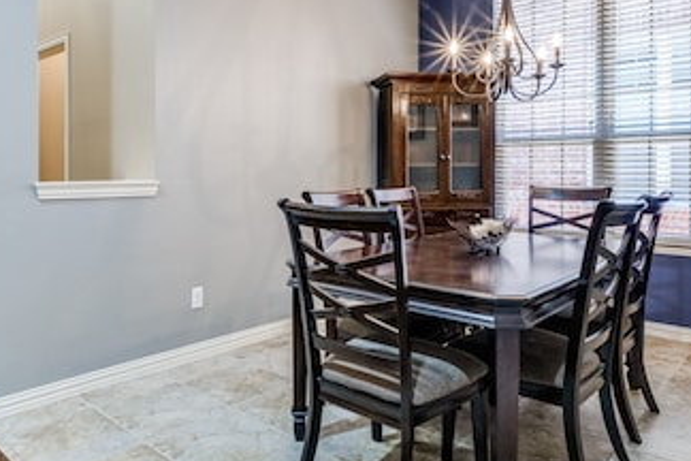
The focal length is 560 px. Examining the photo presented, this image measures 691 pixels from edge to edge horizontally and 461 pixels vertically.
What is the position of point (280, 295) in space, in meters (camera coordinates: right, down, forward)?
(-0.45, 0.41, 3.74)

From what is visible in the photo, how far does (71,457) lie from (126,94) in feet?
6.24

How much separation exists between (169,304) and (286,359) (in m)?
0.72

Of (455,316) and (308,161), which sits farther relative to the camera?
(308,161)

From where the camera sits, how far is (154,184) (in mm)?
2884

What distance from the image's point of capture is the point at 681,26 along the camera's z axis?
3.72 meters

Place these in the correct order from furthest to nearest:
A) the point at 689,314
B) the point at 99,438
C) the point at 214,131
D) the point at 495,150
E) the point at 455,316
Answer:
the point at 495,150 → the point at 689,314 → the point at 214,131 → the point at 99,438 → the point at 455,316

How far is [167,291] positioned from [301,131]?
147 cm

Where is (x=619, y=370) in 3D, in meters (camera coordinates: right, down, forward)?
(1.00, 0.50, 2.30)

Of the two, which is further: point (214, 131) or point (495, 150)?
point (495, 150)

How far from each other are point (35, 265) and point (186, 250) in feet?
2.78

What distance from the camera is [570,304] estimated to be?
2102mm

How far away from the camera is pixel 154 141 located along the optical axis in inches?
114

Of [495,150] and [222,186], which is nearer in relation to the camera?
[222,186]

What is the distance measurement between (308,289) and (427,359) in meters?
0.47

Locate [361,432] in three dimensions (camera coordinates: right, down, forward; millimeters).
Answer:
(45, 800, 2394)

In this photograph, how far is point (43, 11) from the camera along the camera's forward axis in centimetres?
421

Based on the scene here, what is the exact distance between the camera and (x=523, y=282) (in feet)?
6.11

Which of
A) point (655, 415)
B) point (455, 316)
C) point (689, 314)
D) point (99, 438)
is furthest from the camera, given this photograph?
point (689, 314)

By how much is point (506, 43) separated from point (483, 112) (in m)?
1.66

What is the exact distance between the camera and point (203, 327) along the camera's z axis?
3.24 metres

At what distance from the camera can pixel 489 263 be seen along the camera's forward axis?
87.2 inches

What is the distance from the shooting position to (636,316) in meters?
2.58
